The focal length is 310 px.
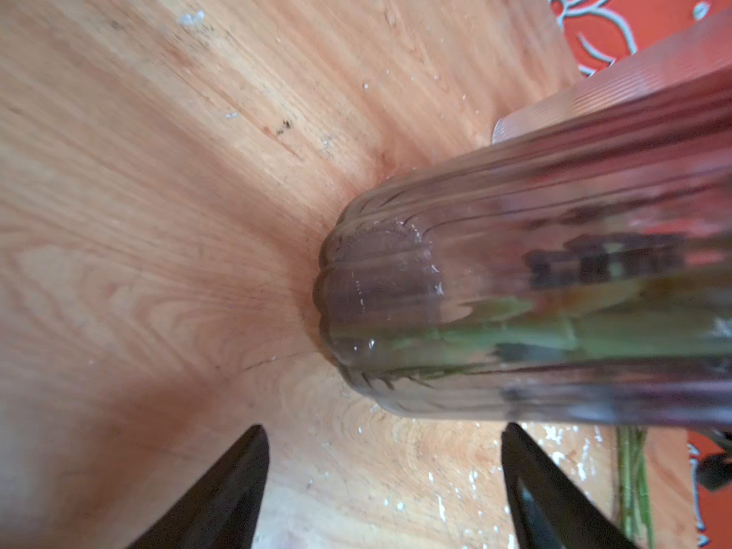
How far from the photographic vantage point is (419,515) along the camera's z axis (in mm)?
161

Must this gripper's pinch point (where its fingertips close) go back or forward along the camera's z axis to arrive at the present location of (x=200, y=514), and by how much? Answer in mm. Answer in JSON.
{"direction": "back", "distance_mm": 30}

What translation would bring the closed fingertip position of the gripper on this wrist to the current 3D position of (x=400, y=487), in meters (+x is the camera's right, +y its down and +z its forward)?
(0.013, 0.051, 0.060)

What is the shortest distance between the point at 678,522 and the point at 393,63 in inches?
26.82

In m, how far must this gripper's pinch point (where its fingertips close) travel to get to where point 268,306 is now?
0.066

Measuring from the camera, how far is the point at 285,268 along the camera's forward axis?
5.30 inches

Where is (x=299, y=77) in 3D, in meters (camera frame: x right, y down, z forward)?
(-0.032, -0.091, 0.151)

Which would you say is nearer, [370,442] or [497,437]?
[370,442]

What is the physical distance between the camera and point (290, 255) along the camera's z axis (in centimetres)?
13.7

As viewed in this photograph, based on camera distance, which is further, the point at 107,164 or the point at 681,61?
the point at 681,61

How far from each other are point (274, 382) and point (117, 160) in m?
0.091

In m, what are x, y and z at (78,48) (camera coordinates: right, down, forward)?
(-0.093, -0.069, 0.103)

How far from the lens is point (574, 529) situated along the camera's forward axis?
0.195 feet

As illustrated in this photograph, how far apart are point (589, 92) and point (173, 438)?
295mm

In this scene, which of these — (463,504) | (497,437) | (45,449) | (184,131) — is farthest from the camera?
(497,437)

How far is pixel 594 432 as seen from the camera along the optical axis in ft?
0.987

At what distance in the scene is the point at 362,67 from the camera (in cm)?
17.7

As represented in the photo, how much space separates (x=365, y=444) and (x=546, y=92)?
40.4 cm

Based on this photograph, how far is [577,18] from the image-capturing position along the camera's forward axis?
422mm

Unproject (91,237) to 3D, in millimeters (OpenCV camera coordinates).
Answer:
(-84, -11, 100)

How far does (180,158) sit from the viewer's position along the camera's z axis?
0.116 m

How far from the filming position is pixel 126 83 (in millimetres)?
109

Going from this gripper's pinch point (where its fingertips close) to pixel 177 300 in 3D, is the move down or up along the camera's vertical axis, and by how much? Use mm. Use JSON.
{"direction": "up", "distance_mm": 40}

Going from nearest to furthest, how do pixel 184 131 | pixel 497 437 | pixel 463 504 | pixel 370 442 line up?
pixel 184 131 → pixel 370 442 → pixel 463 504 → pixel 497 437

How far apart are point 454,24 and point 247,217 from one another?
23.8 cm

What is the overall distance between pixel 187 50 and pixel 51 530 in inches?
5.91

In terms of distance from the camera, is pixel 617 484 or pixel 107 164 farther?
pixel 617 484
